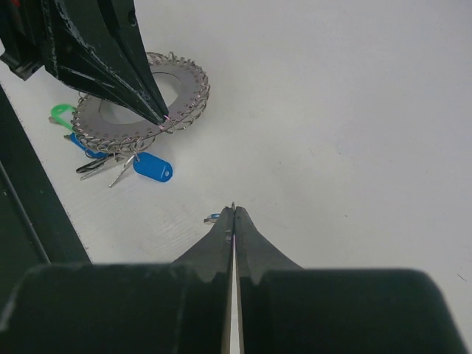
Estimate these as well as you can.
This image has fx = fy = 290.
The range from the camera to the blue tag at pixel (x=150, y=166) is two hundred eighty-nine millimetres.
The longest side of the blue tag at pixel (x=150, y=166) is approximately forty-one millimetres.
